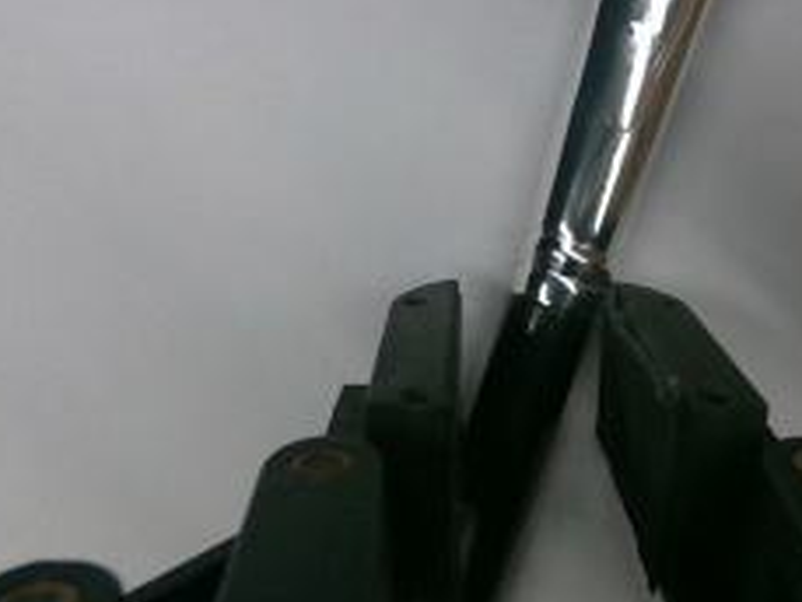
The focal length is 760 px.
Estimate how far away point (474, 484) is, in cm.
8.8
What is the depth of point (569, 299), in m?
0.088
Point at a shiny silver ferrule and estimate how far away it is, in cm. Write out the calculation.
Position in the image: (653, 5)
Edges: (567, 127), (652, 148)
Size in the image = sqrt((652 - 567)**2 + (148 - 127)**2) = 88 px
Actual size ~ 1.0 cm
Depth = focal length * actual size / size in the image = 760 * 1.0 / 88 = 8.6 cm
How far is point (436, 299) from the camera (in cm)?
9.1
